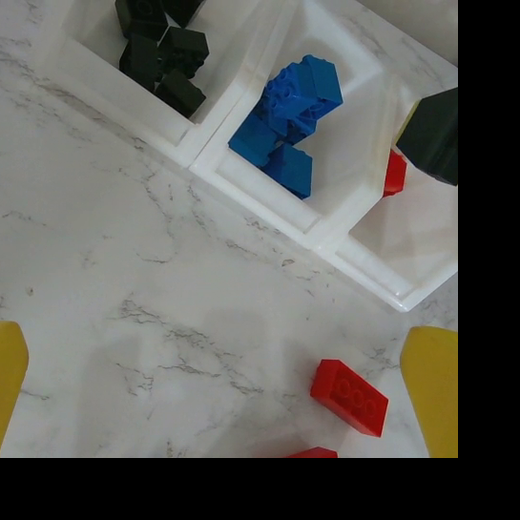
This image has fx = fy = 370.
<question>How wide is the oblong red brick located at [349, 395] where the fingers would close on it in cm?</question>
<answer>3.5</answer>
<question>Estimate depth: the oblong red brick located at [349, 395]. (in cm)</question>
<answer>28.6</answer>
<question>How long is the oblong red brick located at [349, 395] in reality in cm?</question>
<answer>6.6</answer>
